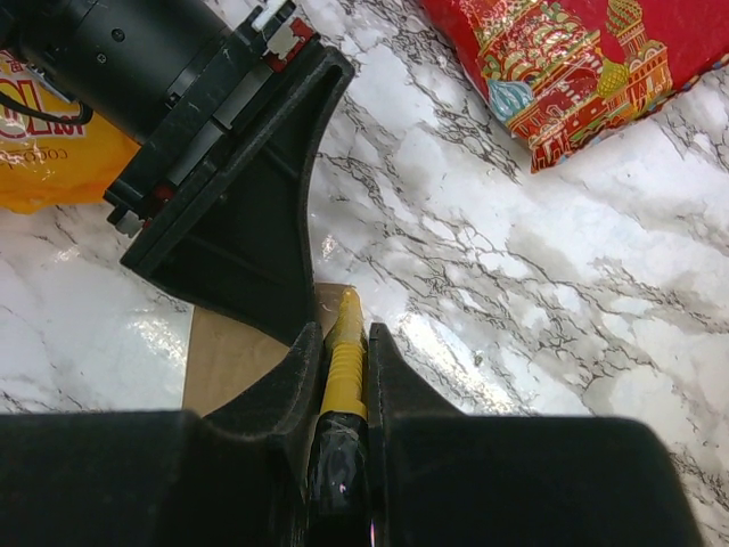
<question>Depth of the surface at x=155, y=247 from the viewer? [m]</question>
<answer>0.147 m</answer>
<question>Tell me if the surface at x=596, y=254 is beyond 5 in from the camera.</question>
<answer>yes</answer>
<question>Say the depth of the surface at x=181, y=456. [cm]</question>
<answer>3.6 cm</answer>
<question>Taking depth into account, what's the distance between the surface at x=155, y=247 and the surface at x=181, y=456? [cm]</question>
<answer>12.6 cm</answer>
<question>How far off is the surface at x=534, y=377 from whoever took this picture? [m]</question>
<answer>0.286 m</answer>
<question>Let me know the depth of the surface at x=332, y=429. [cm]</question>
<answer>8.4 cm</answer>
